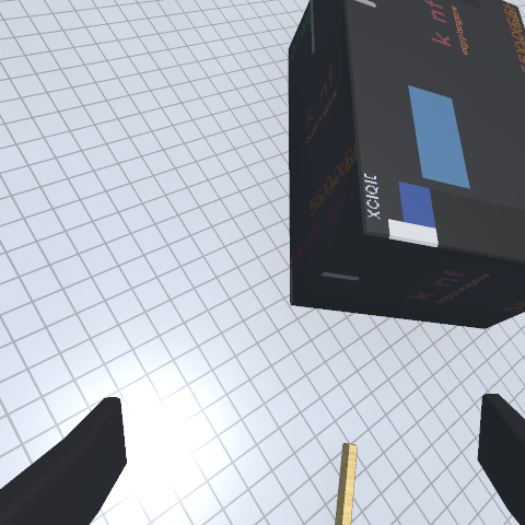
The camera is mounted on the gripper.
1. Would you say the box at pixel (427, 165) is left or right of the gripper?
right
2. If the end effector travels 0.09 metres straight along where it's pointed, does it stop short of the box?
no
3. How far left or right should I steer the arm to line up with pixel (15, 15)?
0.123 metres left
4. In image space from the wrist cam, does the gripper go up or down toward the box?
up
5. Say the move that gets the fingers lined up with pixel (51, 58).
0.106 metres left, then 0.109 metres up
6. camera to pixel (15, 15) distance pls
0.207 metres
